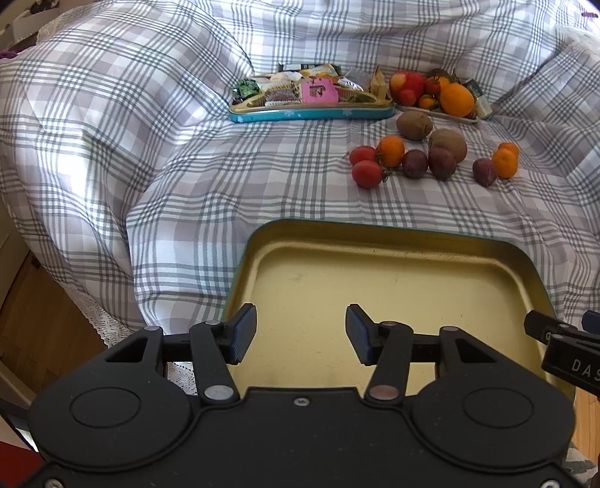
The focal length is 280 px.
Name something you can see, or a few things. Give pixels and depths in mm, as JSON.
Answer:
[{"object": "white plate", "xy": [437, 115], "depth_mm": 453}, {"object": "empty gold tin tray", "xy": [394, 240], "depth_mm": 276}]

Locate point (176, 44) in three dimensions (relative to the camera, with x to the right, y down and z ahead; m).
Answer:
(-0.232, -0.367, 0.376)

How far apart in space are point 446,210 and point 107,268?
471mm

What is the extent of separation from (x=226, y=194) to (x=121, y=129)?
197 millimetres

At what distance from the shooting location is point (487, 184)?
1.031 feet

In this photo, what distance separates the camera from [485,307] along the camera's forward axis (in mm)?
234

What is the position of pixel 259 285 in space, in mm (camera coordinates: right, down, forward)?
(-40, 38, 256)

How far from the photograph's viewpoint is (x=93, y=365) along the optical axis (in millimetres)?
58

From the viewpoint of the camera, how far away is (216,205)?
307 mm

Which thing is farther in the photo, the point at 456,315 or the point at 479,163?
the point at 479,163

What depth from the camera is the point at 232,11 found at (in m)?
0.429

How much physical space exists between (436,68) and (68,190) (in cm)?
73.9

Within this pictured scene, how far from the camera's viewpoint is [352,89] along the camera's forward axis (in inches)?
17.87

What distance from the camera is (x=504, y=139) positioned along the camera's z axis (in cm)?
42.1

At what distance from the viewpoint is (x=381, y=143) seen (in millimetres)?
332

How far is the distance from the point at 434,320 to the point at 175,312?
258 mm

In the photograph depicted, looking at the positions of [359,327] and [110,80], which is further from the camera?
[110,80]

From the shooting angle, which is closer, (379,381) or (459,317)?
(379,381)
